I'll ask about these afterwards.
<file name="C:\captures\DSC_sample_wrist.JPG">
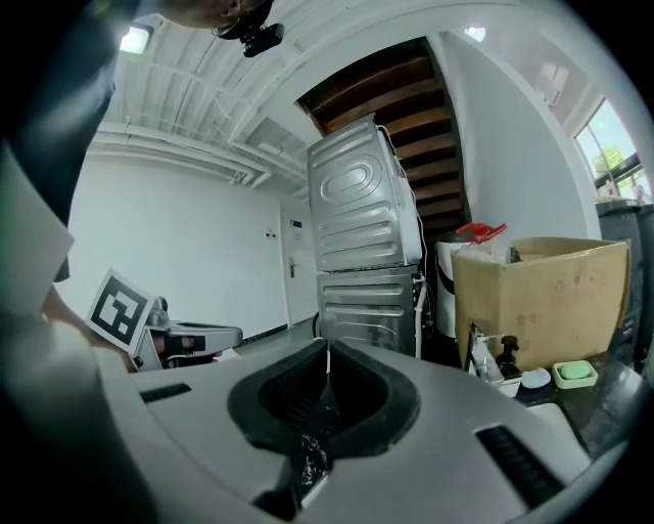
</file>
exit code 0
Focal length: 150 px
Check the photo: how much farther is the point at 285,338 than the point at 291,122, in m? about 0.82 meters
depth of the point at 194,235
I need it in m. about 1.47 meters
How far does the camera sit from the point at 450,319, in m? about 0.95 meters
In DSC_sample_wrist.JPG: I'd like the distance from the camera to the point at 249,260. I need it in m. about 2.03 meters
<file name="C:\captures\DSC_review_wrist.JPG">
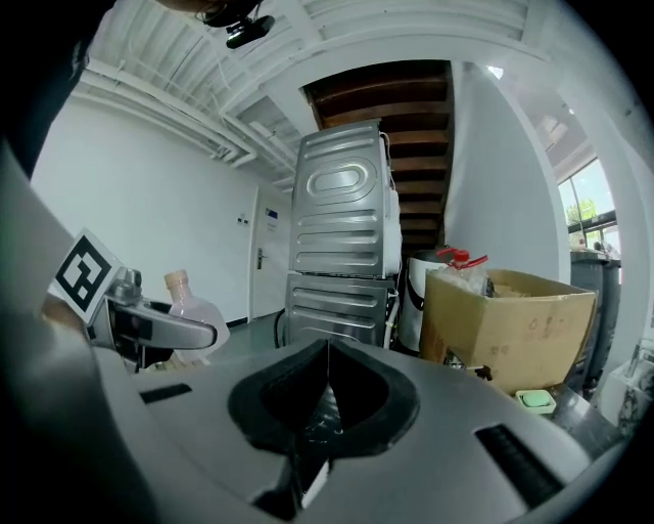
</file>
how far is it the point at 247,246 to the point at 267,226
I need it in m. about 0.51 meters
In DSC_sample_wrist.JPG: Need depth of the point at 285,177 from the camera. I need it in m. about 2.53 meters
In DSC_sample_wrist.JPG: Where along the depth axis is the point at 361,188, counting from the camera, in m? about 0.70 meters
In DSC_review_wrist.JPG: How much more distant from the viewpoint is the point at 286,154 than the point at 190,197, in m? about 0.37 meters
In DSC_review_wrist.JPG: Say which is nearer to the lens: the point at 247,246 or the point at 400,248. the point at 400,248
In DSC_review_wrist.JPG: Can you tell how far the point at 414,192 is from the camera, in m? about 1.54 meters
